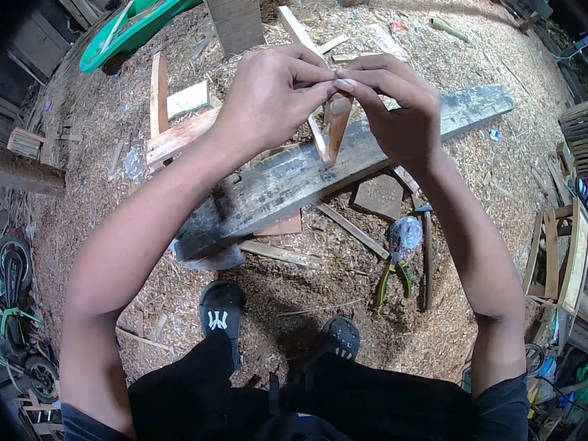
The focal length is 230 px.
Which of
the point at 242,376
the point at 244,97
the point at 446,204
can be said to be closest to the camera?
the point at 244,97

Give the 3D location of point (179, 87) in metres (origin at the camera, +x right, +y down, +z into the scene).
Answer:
(-0.353, -0.405, 0.538)

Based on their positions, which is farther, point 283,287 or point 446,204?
point 283,287

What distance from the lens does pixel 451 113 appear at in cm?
44.8

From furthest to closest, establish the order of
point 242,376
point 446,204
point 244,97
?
1. point 242,376
2. point 446,204
3. point 244,97

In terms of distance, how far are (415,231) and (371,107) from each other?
424 millimetres

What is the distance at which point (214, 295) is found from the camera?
1.701ft

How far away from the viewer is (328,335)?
520 mm

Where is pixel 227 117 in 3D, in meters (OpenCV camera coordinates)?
(-0.052, -0.080, 0.157)

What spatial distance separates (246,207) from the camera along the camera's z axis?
0.452m

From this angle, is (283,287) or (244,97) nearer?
(244,97)

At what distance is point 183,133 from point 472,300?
0.406m

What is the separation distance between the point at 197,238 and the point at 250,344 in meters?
0.315

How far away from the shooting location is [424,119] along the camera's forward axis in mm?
153

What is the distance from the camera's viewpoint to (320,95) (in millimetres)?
181

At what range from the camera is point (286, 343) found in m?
0.530

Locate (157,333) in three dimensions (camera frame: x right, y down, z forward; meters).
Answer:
(-0.428, 0.343, 0.540)

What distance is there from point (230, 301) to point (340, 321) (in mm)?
283

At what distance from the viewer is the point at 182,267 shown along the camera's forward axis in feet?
1.811

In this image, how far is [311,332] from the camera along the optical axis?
0.532 metres

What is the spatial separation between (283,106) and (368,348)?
633mm

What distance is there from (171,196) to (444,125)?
60.1 cm
